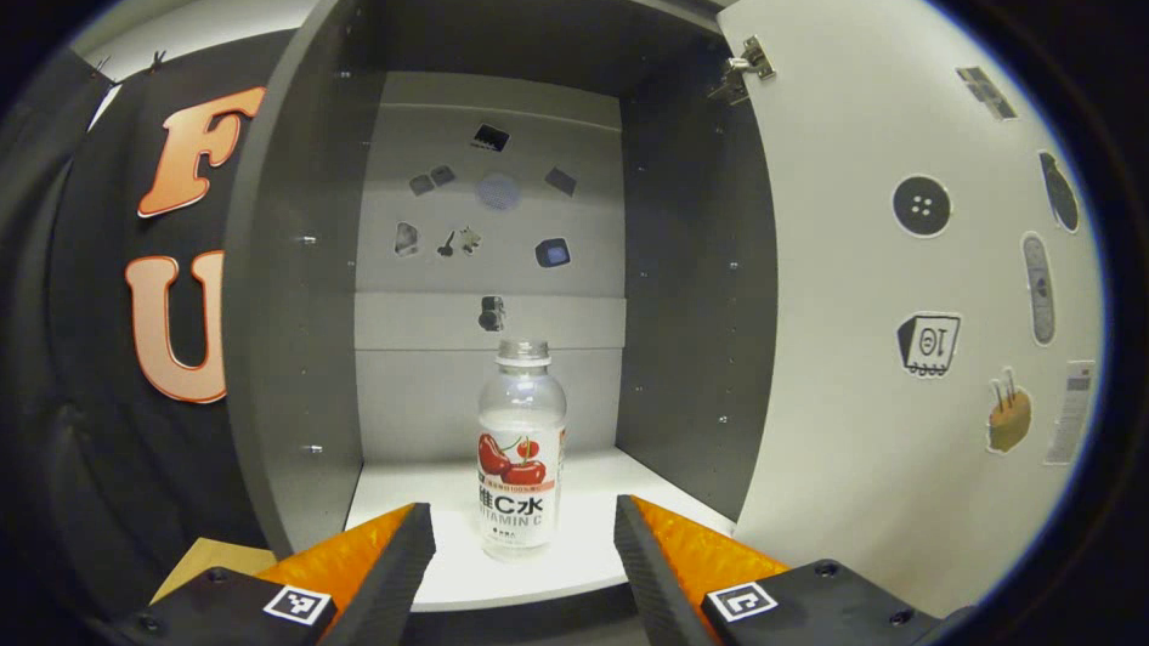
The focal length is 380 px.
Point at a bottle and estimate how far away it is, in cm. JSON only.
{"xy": [520, 452], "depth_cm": 24.1}
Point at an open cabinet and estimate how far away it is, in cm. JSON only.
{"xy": [317, 292], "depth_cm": 26.9}
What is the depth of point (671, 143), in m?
0.39
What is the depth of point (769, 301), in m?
0.27
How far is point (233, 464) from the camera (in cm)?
51.8
